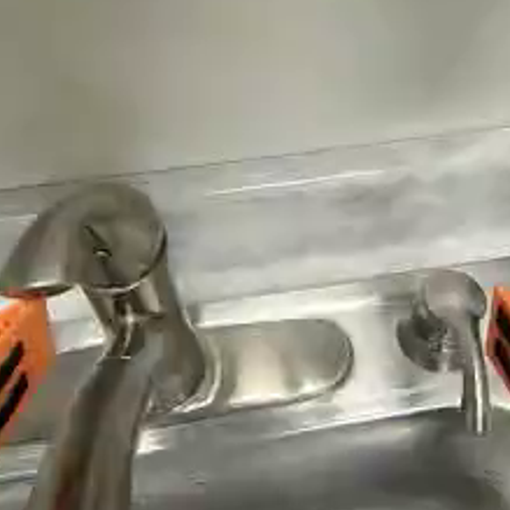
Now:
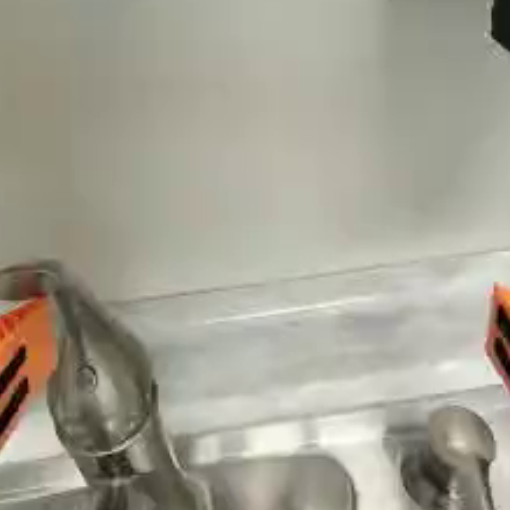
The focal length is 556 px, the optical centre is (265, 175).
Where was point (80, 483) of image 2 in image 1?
[97, 338]
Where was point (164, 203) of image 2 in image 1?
[169, 68]
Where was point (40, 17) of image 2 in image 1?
out of view
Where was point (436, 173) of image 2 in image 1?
[443, 41]
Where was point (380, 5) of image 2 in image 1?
out of view
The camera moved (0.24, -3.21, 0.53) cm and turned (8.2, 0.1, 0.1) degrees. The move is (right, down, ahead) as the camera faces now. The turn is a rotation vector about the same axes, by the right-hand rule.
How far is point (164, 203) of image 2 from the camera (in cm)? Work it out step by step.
Match in image 1: (169, 68)
Lens distortion: small
Corrected for the turn = (169, 68) rotated by (-8.2, -0.1, -0.1) degrees = (170, 149)
Parallax in y = 149 − 203 = -54 px
Pixels from centre = 149 − 175 = -26 px
Depth = (focal length × move down − pixels from centre × move ahead) / parallax = (556 × (-3.21) − (-26) × 0.53) / (-54) = (-1784.76 − (-13.78)) / (-54) = -1770.98 / (-54) = 32.8 cm
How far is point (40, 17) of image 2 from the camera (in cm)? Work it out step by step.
Match in image 1: out of view, so can't triangulate
Depth by eye ≈ 23.9 cm
